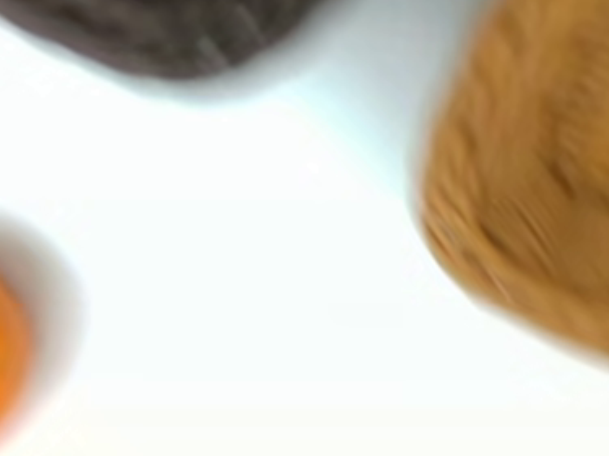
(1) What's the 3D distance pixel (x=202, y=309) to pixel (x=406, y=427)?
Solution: 0.070 meters.
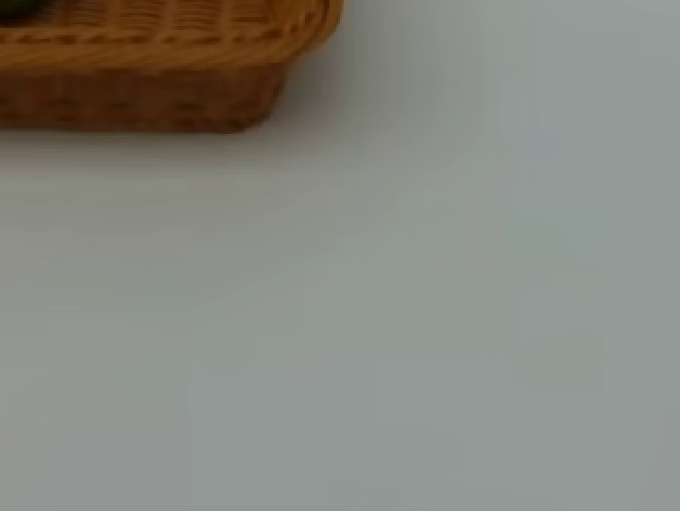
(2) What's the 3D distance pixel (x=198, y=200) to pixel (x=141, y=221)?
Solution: 0.024 meters.
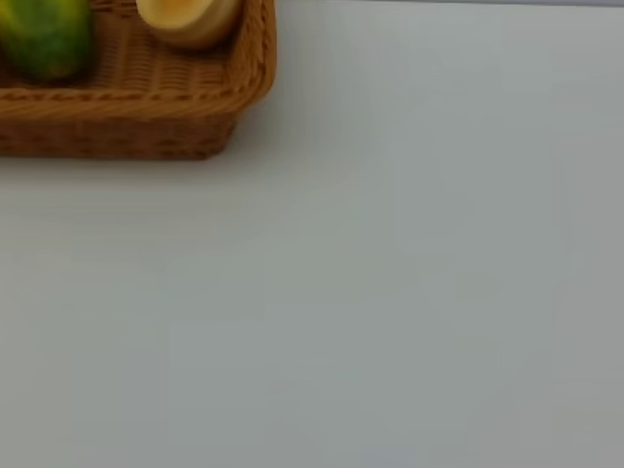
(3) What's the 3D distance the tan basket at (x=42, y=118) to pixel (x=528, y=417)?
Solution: 0.284 meters.
